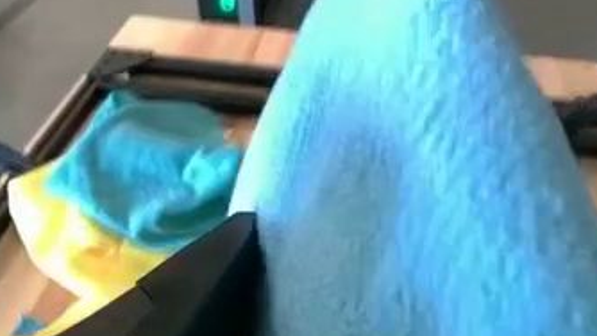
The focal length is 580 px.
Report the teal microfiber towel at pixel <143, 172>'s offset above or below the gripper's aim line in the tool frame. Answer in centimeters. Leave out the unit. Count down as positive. 14.9
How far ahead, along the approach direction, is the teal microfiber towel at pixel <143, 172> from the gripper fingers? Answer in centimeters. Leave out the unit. 38.8
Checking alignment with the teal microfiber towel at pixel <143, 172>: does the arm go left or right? left
